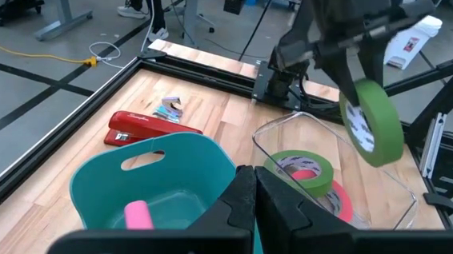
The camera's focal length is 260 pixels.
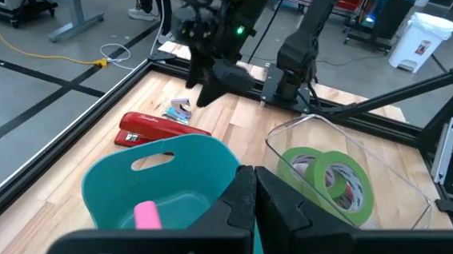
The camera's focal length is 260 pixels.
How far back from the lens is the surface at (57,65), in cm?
Around 211 cm.
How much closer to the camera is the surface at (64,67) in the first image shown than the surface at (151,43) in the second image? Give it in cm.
58 cm.
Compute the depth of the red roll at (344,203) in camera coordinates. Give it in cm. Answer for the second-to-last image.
Around 41 cm.
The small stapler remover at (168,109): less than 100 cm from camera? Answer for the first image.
Yes.
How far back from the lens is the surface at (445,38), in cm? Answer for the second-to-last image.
Around 430 cm.
